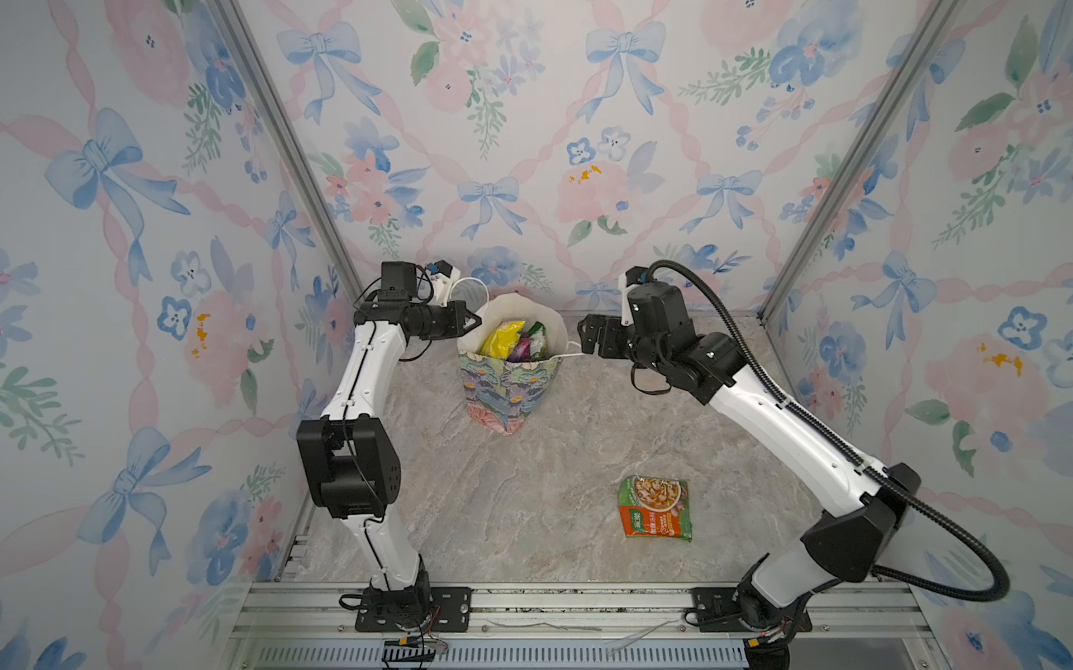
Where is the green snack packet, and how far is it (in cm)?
(537, 334), 94.0 cm
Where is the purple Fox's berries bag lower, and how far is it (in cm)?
(521, 353), 89.3 cm
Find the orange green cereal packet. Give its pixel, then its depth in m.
(649, 507), 0.867 m
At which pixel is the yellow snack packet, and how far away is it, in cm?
(501, 344), 86.0 cm
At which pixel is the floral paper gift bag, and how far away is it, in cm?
(502, 395), 87.4 cm
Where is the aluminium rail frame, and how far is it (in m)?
(276, 626), 0.738 m
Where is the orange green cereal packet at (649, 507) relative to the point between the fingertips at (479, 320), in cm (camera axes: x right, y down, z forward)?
35.3, 38.9, -0.6
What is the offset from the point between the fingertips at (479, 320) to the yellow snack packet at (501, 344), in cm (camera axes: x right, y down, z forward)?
4.6, 5.1, -1.3
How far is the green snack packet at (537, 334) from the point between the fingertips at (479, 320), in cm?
14.1
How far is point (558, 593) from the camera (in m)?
0.788
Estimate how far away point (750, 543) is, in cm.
83.3
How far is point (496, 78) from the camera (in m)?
0.808
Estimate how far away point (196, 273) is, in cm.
63.3
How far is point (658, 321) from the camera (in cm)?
54.4
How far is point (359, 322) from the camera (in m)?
0.617
